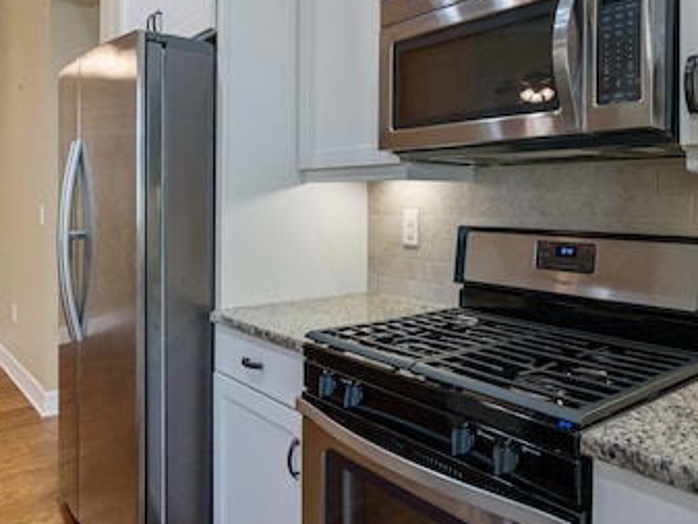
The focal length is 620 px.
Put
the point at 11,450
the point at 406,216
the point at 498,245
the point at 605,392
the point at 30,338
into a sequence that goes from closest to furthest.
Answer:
the point at 605,392 < the point at 498,245 < the point at 406,216 < the point at 11,450 < the point at 30,338

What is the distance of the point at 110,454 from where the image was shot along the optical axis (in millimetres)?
2057

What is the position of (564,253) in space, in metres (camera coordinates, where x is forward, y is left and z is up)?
(1.53, -0.54, 0.02)

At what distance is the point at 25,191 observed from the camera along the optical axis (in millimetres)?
4047

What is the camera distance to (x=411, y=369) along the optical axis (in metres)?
1.22

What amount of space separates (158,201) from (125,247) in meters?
0.18

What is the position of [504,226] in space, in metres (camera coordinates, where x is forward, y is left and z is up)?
(1.73, -0.44, 0.10)

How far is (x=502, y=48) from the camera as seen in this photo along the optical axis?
1304 millimetres

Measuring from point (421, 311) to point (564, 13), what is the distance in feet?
3.25

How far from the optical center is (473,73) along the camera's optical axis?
54.2 inches

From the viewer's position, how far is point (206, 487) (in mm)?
2016

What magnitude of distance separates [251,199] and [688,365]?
1290mm

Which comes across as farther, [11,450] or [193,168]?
[11,450]

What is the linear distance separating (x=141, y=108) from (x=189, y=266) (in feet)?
1.58

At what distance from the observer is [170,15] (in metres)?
2.14

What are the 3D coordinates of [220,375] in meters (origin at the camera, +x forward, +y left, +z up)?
(1.95, 0.39, -0.34)

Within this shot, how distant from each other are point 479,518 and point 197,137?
1.33 metres

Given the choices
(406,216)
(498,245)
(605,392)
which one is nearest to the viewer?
(605,392)

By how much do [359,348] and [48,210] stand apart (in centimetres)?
290

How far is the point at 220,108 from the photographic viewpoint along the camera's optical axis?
1893 millimetres

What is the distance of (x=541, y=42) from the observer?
1.21 metres

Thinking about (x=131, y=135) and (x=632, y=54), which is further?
(x=131, y=135)

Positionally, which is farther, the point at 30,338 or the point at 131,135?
the point at 30,338
